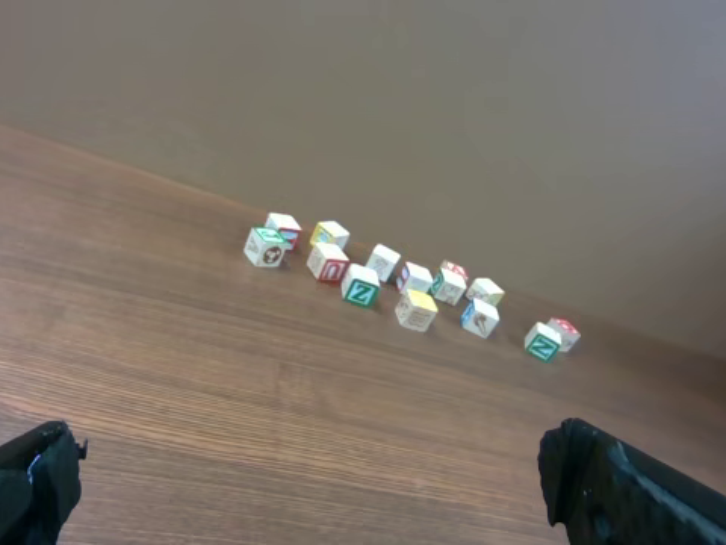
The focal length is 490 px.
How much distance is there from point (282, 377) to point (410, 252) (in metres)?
0.367

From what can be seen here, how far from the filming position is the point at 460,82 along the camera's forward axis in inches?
23.01

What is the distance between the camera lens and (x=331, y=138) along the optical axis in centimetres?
59.5

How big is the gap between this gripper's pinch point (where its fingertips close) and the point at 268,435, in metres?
0.241

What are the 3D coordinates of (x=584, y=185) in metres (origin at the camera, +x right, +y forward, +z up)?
(0.293, 0.684, 0.116)

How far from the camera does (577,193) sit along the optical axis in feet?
2.261

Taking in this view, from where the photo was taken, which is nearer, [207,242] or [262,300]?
[262,300]

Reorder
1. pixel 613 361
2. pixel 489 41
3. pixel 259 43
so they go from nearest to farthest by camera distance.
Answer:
pixel 259 43 → pixel 489 41 → pixel 613 361

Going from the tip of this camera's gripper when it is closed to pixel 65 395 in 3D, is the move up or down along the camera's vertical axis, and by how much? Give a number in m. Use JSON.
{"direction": "down", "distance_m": 0.039}

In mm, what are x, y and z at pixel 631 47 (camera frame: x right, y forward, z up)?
(310, 598, 261)

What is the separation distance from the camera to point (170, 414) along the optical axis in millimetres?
297

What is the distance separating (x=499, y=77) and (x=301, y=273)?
12.95 inches

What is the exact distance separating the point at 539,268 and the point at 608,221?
4.38 inches

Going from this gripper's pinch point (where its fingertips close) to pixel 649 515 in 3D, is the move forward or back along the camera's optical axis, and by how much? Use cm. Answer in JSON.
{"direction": "back", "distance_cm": 2.1}

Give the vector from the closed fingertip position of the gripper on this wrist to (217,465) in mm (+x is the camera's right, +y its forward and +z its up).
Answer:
(-76, 188, -80)

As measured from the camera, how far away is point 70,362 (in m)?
0.294

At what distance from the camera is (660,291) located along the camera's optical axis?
2.637 feet

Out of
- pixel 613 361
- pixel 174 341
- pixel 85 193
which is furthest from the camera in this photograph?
pixel 613 361

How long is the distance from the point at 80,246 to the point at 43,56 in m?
0.256

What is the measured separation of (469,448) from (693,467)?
29.1cm

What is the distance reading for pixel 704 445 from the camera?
0.582 metres

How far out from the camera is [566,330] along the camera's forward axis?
2.052ft

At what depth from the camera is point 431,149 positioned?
62.3 cm

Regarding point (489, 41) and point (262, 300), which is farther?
point (489, 41)

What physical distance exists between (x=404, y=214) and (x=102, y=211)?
1.226ft

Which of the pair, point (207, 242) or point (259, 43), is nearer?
point (207, 242)

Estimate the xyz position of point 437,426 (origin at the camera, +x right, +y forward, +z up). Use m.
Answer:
(0.059, 0.403, -0.124)
